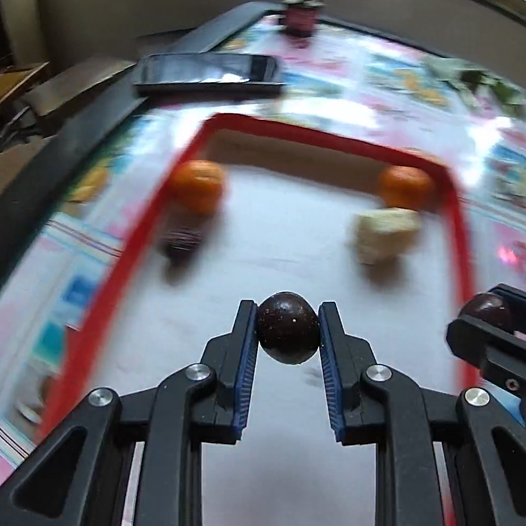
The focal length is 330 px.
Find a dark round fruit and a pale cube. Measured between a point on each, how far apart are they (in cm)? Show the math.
Dark round fruit: at (288, 326), depth: about 10.7 cm
Pale cube: at (385, 234), depth: about 19.1 cm
Difference in the image plane: about 6.5 cm
Depth difference = 19.1 - 10.7 = 8.4 cm
Distance = sqrt(difference in the image plane^2 + depth difference^2) = sqrt(6.5^2 + 8.4^2) = 10.6 cm
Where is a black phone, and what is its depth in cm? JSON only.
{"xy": [210, 75], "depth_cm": 32.0}
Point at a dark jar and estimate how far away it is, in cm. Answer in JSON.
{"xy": [303, 9], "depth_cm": 41.7}
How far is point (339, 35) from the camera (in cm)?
47.4
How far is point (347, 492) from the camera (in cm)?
12.3
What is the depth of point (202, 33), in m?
0.423
